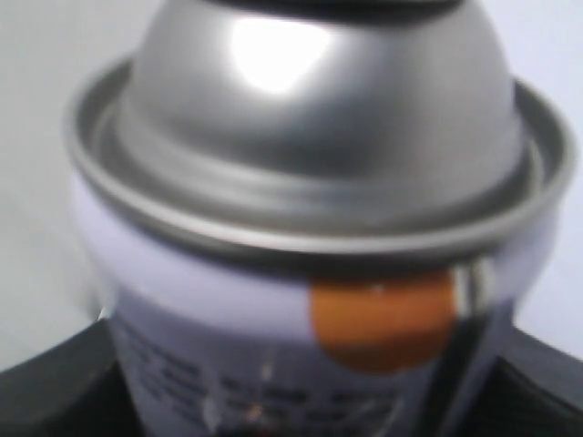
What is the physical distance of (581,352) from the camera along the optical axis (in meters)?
0.159

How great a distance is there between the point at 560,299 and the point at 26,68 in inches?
12.84

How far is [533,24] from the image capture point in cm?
18.5

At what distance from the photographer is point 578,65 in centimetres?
17.0

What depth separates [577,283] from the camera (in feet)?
0.530

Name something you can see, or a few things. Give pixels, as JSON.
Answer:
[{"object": "small silver metal spray can", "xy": [301, 182]}]

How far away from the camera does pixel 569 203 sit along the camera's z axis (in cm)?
16.7

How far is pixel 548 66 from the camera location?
0.585 ft

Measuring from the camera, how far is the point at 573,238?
0.539 ft

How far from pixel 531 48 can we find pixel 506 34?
0.048 feet

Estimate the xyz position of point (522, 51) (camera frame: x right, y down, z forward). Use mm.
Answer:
(96, -61, 187)

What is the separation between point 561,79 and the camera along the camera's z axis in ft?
0.571

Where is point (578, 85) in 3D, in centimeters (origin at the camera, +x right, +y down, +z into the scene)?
(10.8, -4.2, 16.9)
